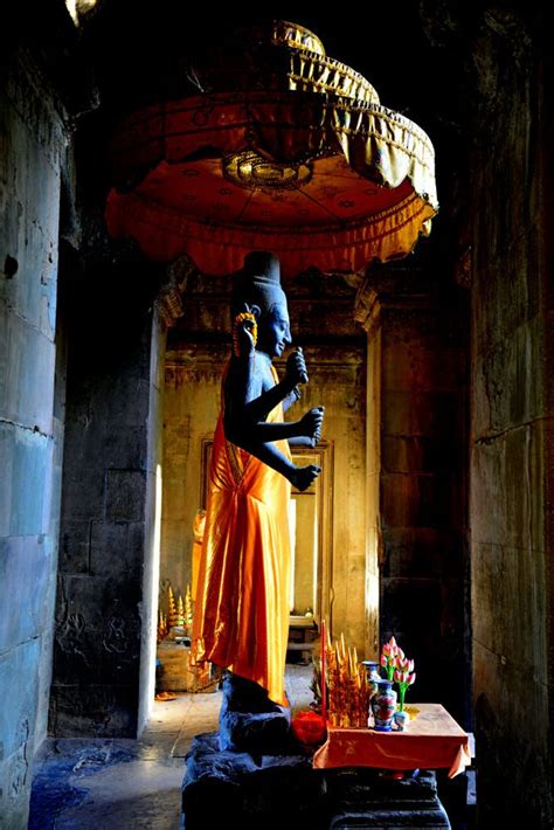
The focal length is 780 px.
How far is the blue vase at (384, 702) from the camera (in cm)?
502.7
